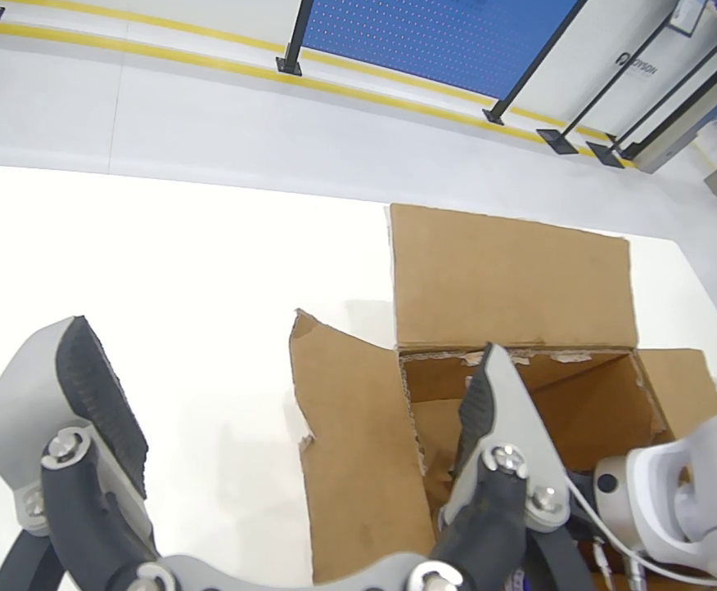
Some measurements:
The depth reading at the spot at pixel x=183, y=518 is 0.32 m.
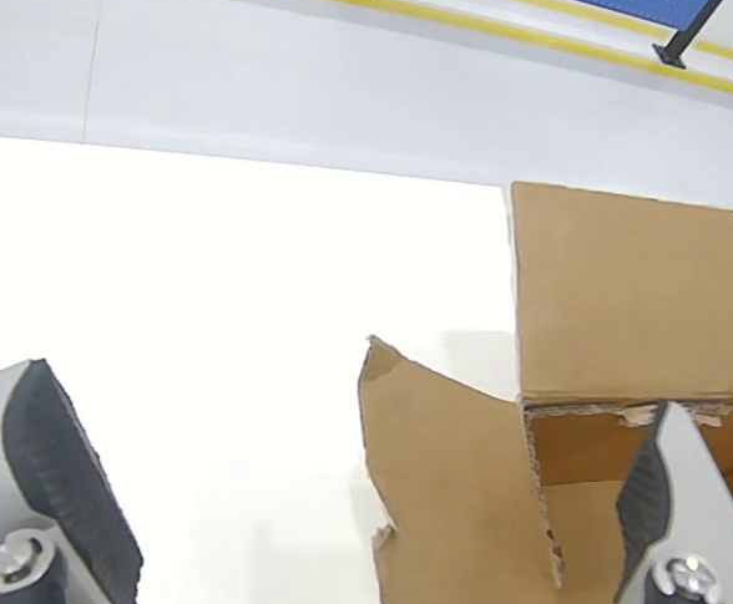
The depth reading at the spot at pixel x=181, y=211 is 0.51 m.
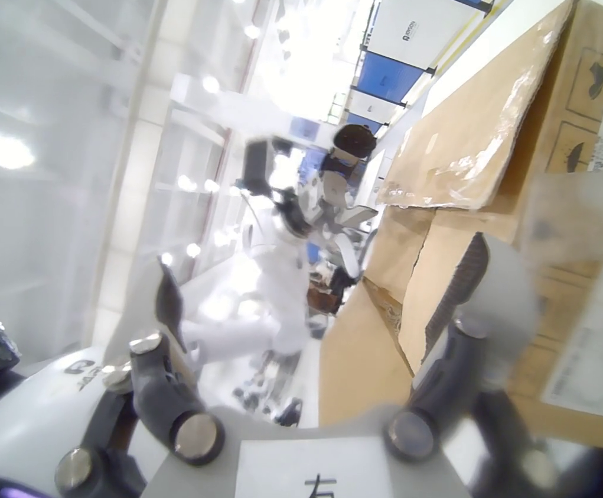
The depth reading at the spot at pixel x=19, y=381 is 0.43 m.
